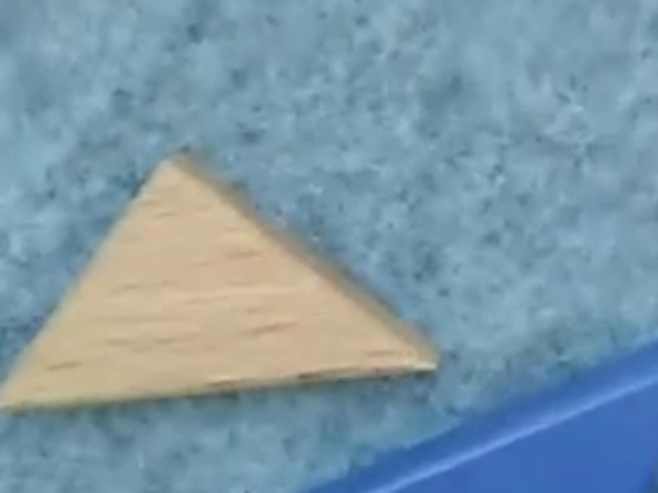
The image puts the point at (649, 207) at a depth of eleven centimetres.
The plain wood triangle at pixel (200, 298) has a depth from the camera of eleven centimetres.
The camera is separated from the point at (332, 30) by eleven centimetres.
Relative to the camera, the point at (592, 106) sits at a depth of eleven centimetres.
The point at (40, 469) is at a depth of thirteen centimetres.
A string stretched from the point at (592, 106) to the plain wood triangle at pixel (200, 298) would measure four centimetres.
